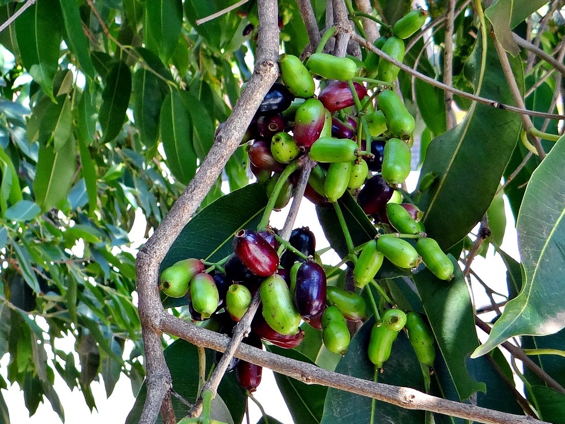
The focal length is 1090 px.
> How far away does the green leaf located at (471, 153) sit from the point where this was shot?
Approximately 0.504 metres.
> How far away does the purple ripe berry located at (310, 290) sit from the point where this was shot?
Approximately 0.454 metres.
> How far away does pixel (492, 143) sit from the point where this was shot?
Approximately 0.499 metres.
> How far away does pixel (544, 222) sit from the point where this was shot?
Approximately 0.437 metres.
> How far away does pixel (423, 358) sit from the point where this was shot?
Approximately 0.497 metres.
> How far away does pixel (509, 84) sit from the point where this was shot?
Approximately 0.492 metres.
